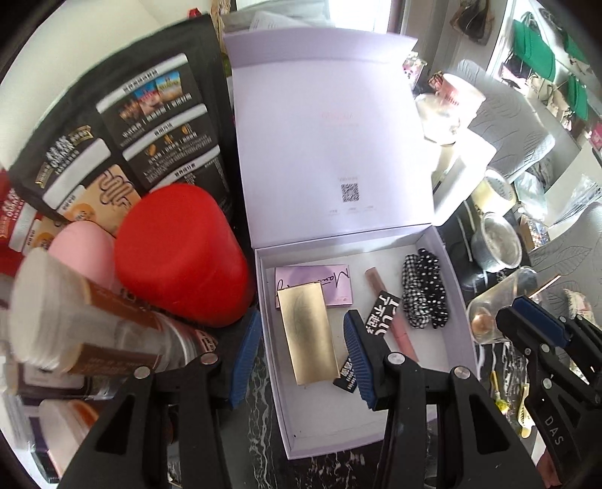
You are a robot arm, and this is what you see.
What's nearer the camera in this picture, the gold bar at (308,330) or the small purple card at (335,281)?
the gold bar
